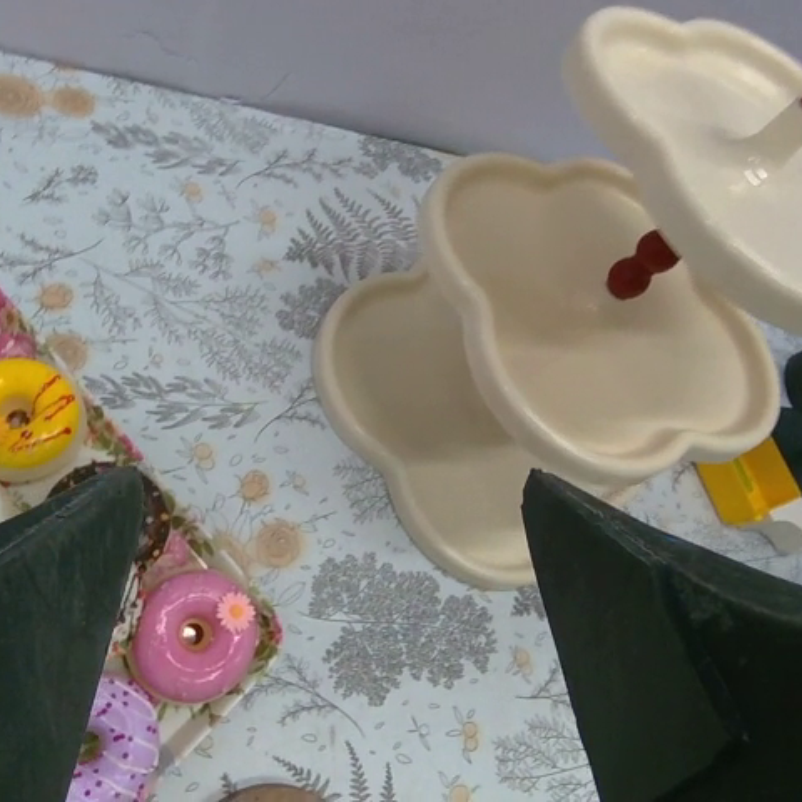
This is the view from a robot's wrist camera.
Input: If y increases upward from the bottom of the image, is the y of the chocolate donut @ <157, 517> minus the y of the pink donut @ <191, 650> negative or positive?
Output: Positive.
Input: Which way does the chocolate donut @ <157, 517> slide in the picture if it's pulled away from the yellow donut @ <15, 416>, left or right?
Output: Right.
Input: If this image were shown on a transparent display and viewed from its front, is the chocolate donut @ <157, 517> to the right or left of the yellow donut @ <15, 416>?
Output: Right.
